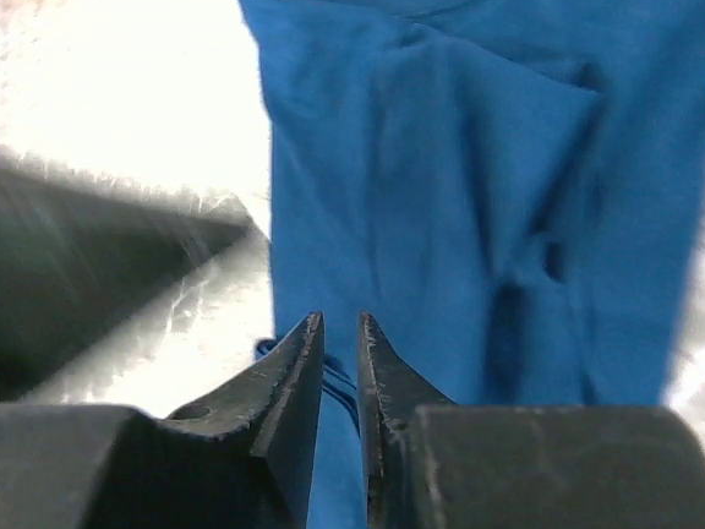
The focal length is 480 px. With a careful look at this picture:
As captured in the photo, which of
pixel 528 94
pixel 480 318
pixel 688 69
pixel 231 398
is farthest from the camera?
pixel 480 318

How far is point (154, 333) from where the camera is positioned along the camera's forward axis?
39.9 cm

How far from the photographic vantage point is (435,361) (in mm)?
218

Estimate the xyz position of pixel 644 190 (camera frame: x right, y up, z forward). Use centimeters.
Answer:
(10.6, 2.7, 17.2)

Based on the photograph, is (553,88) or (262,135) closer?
(553,88)

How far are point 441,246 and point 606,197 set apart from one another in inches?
2.66

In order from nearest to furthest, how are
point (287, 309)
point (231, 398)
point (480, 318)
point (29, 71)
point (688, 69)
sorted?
point (231, 398), point (688, 69), point (480, 318), point (287, 309), point (29, 71)

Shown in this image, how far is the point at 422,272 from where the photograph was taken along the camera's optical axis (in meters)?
0.222

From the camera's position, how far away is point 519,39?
18.7cm

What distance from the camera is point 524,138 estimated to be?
7.18 inches

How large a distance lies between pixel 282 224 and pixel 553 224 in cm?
14.9

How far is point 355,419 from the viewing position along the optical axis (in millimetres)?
257

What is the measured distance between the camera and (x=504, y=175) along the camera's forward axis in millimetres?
189

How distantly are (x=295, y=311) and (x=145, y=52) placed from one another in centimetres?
22.6

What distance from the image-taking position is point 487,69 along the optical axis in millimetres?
189

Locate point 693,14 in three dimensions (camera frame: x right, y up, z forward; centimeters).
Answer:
(10.6, 7.8, 14.7)

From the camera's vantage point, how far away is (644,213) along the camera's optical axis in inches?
6.86

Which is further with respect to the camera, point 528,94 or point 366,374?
point 528,94

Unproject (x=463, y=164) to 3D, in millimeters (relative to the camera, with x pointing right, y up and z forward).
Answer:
(46, 42, 201)

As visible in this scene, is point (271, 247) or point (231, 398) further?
point (271, 247)

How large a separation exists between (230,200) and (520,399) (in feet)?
0.701

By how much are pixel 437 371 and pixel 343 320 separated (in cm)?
6.5

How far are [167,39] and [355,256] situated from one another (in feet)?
0.702
